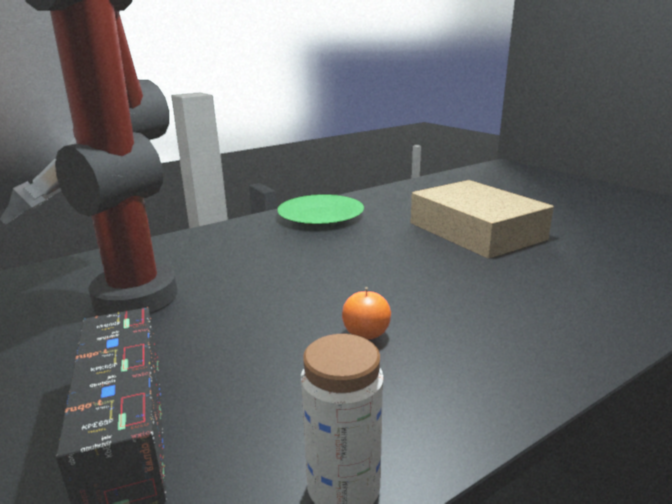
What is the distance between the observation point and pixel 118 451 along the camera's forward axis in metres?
0.378

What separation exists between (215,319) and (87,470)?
30.8 centimetres

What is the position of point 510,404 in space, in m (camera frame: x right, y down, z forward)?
(0.176, 0.154, 0.513)

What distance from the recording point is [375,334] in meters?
0.604

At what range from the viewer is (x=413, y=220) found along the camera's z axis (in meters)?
0.983

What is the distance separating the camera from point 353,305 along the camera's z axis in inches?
23.77

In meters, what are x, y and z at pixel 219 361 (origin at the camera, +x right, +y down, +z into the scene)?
(-0.136, 0.128, 0.587)

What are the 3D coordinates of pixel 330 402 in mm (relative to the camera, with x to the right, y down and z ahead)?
(-4, 104, 349)

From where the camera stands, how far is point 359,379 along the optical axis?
34.6cm

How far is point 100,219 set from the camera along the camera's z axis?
0.645m

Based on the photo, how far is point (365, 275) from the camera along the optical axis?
30.97 inches

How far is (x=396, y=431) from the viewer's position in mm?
481

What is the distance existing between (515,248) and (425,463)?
51.2 centimetres

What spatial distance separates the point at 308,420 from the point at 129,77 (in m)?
0.521

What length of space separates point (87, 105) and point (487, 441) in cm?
56.4

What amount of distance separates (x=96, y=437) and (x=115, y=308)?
12.48 inches

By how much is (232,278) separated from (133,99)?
0.293 metres

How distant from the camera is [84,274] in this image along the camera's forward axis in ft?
2.652
